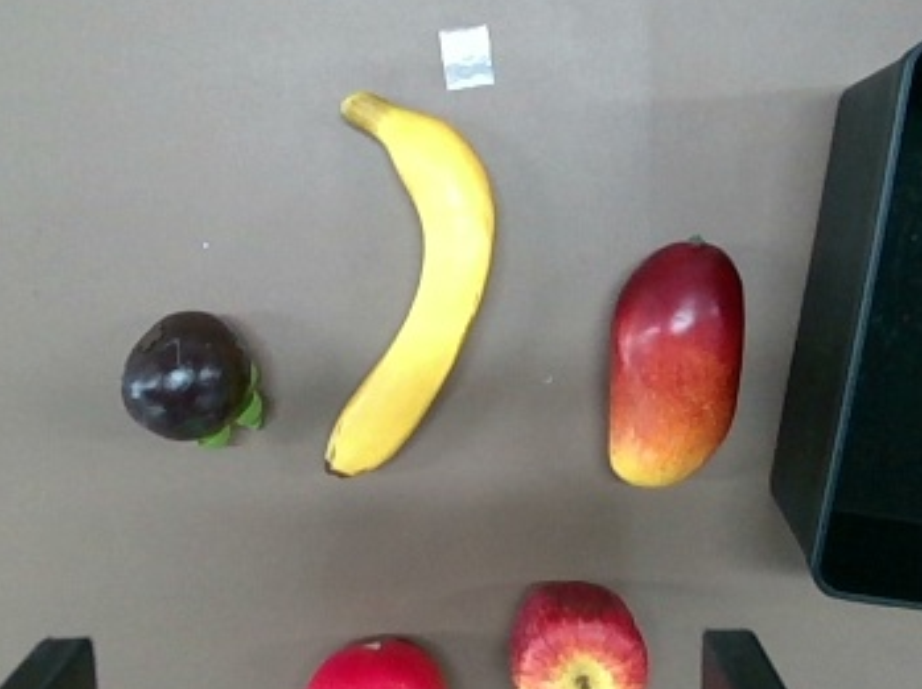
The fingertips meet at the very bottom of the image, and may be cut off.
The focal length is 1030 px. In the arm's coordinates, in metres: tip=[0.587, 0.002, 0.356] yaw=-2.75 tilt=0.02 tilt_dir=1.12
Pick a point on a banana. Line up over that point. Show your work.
Banana: at (424, 286)
Spot straight below the gripper: (459, 330)
Gap right in the image ≈ -0.017 m
Gap up in the image ≈ 0.022 m
Image right, in the arm's axes = (cos(yaw), sin(yaw)) = (cos(-2.75), sin(-2.75)) = (-0.924, -0.382)
Image up, in the arm's axes = (-sin(yaw), cos(yaw)) = (0.382, -0.924)
Move = gap right × image right + gap up × image up = -0.017 × (-0.924, -0.382) + 0.022 × (0.382, -0.924) = (0.024, -0.014) m
Goal = tip + move = (0.587, 0.002) + (0.024, -0.014) = (0.611, -0.012) m
Distance to move = √(0.024² + (-0.014)²) = 0.028 m
Lined up to begin with (within 0.02 m)? 0.028 ≥ 0.02, so no
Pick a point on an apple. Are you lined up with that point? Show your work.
Apple: at (579, 658)
Spot straight below the gripper: (459, 330)
Gap right in the image ≈ 0.053 m
Gap up in the image ≈ -0.151 m
Image right, in the arm's axes = (cos(yaw), sin(yaw)) = (cos(-2.75), sin(-2.75)) = (-0.924, -0.382)
Image up, in the arm's axes = (-sin(yaw), cos(yaw)) = (0.382, -0.924)
Move = gap right × image right + gap up × image up = 0.053 × (-0.924, -0.382) + (-0.151) × (0.382, -0.924) = (-0.107, 0.119) m
Goal = tip + move = (0.587, 0.002) + (-0.107, 0.119) = (0.480, 0.121) m
Distance to move = √((-0.107)² + 0.119²) = 0.160 m
Lined up (within 0.02 m)? 0.160 ≥ 0.02, so no
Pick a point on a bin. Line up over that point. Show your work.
Bin: at (833, 286)
Spot straight below the gripper: (459, 330)
Gap right in the image ≈ 0.174 m
Gap up in the image ≈ 0.020 m
Image right, in the arm's axes = (cos(yaw), sin(yaw)) = (cos(-2.75), sin(-2.75)) = (-0.924, -0.382)
Image up, in the arm's axes = (-sin(yaw), cos(yaw)) = (0.382, -0.924)
Move = gap right × image right + gap up × image up = 0.174 × (-0.924, -0.382) + 0.020 × (0.382, -0.924) = (-0.153, -0.085) m
Goal = tip + move = (0.587, 0.002) + (-0.153, -0.085) = (0.434, -0.083) m
Distance to move = √((-0.153)² + (-0.085)²) = 0.175 m
Lined up to begin with (within 0.02 m)? 0.175 ≥ 0.02, so no
